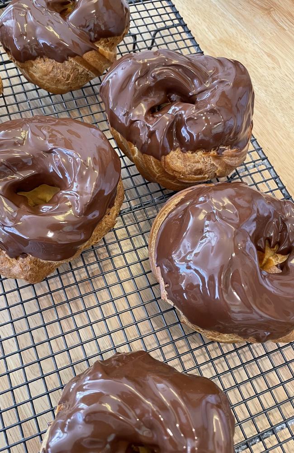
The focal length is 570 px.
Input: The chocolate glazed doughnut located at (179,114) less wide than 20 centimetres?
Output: yep
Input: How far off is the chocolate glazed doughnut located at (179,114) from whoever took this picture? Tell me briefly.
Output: Along the camera's viewing axis, the chocolate glazed doughnut located at (179,114) is 32.2 centimetres out.
